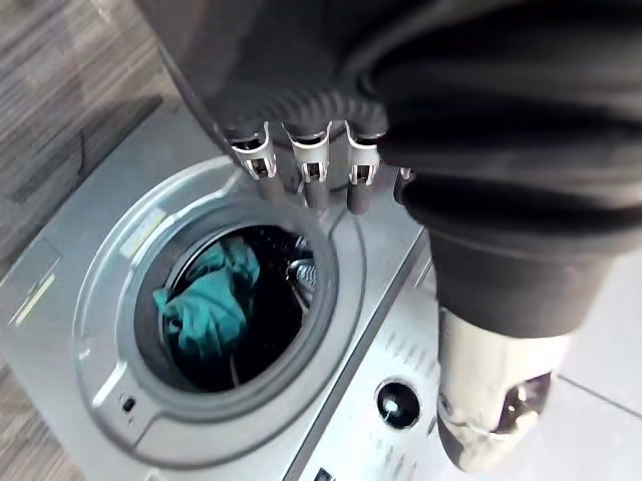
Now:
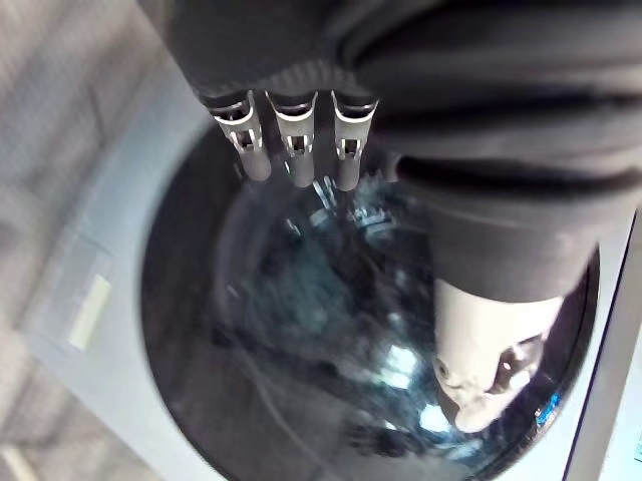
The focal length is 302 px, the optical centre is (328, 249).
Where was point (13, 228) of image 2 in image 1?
out of view
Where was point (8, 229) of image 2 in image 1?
out of view
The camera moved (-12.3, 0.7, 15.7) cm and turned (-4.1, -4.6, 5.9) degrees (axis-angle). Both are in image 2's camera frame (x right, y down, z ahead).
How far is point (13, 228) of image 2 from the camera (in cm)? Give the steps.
In image 1: out of view, so can't triangulate
Depth: about 40.7 cm
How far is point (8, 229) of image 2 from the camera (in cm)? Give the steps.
In image 1: out of view, so can't triangulate
Depth: about 40.2 cm
